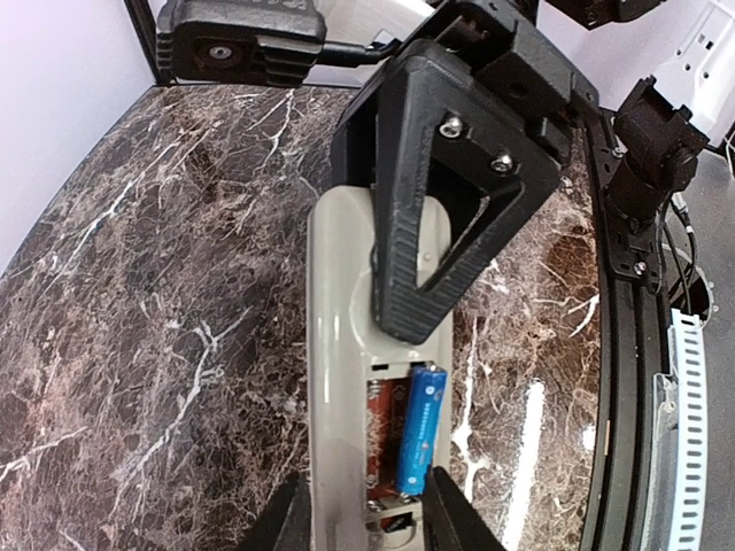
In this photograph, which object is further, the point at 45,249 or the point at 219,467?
the point at 45,249

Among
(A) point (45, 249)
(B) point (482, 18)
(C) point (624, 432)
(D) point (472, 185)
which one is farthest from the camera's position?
(A) point (45, 249)

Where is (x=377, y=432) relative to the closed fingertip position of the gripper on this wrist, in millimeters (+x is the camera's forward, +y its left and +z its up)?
(27, -4, 5)

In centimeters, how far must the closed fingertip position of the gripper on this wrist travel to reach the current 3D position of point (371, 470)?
2.7

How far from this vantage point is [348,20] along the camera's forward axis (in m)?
0.121

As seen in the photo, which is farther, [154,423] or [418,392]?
[154,423]

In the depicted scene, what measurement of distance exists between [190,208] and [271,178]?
0.324 feet

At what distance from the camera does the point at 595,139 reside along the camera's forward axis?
0.429m

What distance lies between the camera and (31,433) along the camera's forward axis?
10.95 inches

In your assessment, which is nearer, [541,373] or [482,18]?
[482,18]

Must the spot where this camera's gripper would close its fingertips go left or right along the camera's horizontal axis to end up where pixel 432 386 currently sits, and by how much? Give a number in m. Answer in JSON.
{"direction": "right", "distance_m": 0.019}

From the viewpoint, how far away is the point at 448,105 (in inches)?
4.11

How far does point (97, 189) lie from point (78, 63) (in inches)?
9.46

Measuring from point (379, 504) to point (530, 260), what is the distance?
0.969 ft

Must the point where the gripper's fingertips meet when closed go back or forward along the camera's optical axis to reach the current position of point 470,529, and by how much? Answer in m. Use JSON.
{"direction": "back", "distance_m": 0.031}

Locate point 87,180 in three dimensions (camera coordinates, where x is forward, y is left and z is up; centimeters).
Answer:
(46.5, 38.9, 13.8)

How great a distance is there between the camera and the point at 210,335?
32.9 centimetres

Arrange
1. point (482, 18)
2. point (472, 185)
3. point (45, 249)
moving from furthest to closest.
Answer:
1. point (45, 249)
2. point (472, 185)
3. point (482, 18)

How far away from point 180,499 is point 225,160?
1.231 feet

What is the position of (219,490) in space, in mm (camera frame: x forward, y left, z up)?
(258, 105, -163)

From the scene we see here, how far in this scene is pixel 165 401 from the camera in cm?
29.8

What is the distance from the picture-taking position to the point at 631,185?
32.3 centimetres

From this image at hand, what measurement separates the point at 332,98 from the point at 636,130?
0.383 m

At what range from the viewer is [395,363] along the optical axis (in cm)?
11.6

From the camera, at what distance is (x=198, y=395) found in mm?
300

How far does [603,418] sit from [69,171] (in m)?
0.762

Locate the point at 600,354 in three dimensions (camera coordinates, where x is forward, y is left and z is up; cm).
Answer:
(29.6, -21.2, -6.8)
